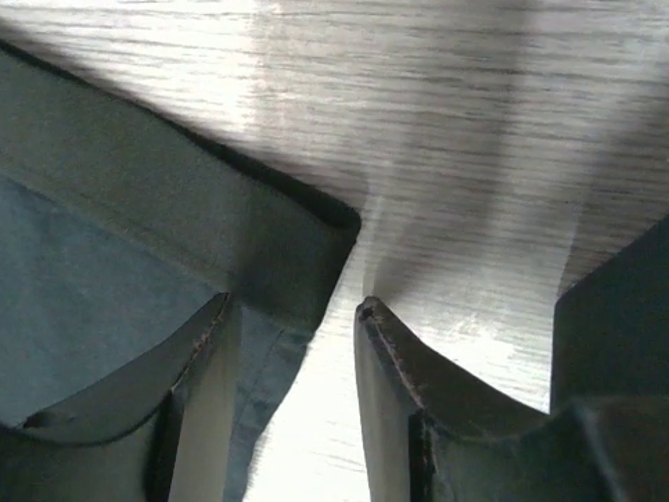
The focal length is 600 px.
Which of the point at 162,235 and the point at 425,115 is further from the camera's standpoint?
the point at 162,235

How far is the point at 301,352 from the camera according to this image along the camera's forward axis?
169mm

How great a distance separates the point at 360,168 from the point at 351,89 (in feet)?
0.059

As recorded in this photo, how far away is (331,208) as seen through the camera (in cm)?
13.8

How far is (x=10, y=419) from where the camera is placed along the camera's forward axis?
236mm

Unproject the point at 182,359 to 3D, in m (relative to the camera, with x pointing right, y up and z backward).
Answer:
(-0.025, -0.018, -0.098)

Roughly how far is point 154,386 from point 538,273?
8.5 cm

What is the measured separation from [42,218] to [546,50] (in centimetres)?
13.7

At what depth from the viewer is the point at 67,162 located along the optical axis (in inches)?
5.92

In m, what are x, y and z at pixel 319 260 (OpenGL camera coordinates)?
(-0.004, -0.002, -0.144)

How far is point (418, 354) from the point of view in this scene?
10.3cm

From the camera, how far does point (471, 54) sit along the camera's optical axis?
0.356ft

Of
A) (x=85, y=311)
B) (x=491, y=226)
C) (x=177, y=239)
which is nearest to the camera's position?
(x=491, y=226)

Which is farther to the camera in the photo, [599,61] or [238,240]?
[238,240]

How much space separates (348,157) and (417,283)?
36 millimetres

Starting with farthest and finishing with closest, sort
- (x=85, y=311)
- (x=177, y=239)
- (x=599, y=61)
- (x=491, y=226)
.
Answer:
(x=85, y=311), (x=177, y=239), (x=491, y=226), (x=599, y=61)

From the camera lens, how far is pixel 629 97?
10.5cm

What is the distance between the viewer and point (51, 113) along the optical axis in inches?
5.66

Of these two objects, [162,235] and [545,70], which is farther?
[162,235]

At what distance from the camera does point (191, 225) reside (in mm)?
150

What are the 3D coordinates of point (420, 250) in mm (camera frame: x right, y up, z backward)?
(19, 0, -138)

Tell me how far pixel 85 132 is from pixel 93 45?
2.3cm

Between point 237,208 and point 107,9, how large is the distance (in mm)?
52
